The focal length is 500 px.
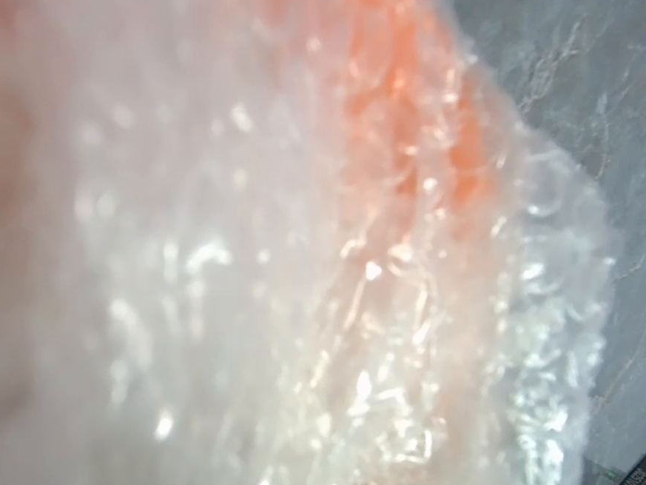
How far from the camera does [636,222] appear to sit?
0.763ft

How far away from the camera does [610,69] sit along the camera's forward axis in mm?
173

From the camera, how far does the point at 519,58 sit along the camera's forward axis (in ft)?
0.439

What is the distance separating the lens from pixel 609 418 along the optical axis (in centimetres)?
28.2

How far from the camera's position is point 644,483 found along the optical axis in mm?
355
